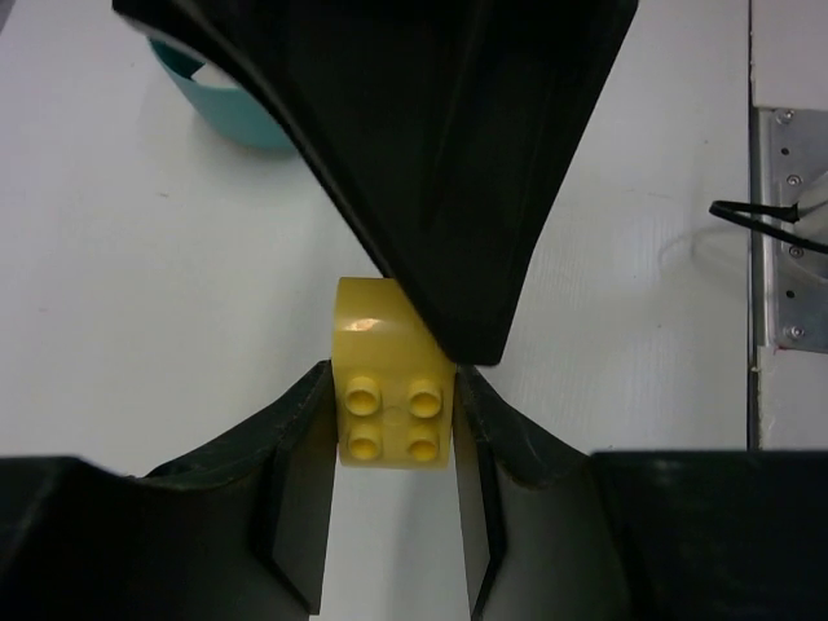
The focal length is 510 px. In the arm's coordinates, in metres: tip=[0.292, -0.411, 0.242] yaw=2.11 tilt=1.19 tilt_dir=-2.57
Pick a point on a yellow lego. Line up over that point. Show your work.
Yellow lego: at (392, 388)
Spot straight below the gripper: (396, 374)
Offset right in the image ≈ 0.001 m
Offset up in the image ≈ -0.008 m
Image right, in the arm's axes = (cos(yaw), sin(yaw)) = (cos(2.11), sin(2.11)) = (-0.513, 0.858)
Image up, in the arm's axes = (-sin(yaw), cos(yaw)) = (-0.858, -0.513)
Move = offset right × image right + offset up × image up = 0.001 × (-0.513, 0.858) + (-0.008) × (-0.858, -0.513) = (0.006, 0.005) m
Goal = tip + move = (0.292, -0.411) + (0.006, 0.005) = (0.298, -0.406) m
Length of the move = √(0.006² + 0.005²) = 0.008 m
Lined up already (within 0.02 m)? 0.008 < 0.02, so yes
